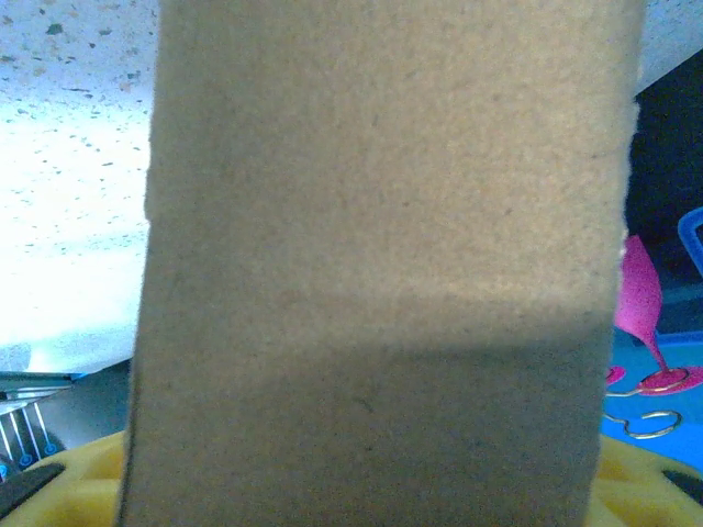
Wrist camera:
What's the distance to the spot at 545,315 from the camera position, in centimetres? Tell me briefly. The spot at 545,315 has a depth from the camera of 5.6 cm.
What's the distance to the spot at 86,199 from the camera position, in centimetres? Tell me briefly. The spot at 86,199 has a depth from the camera of 19.6 cm.
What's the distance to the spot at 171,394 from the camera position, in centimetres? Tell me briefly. The spot at 171,394 has a depth from the camera of 5.7 cm.
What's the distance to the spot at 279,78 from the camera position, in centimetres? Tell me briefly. The spot at 279,78 has a depth from the camera of 5.5 cm.
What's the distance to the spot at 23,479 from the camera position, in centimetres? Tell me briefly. The spot at 23,479 has a depth from the camera of 6.5 cm.
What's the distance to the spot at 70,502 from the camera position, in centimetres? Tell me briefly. The spot at 70,502 has a depth from the camera of 7.1 cm.
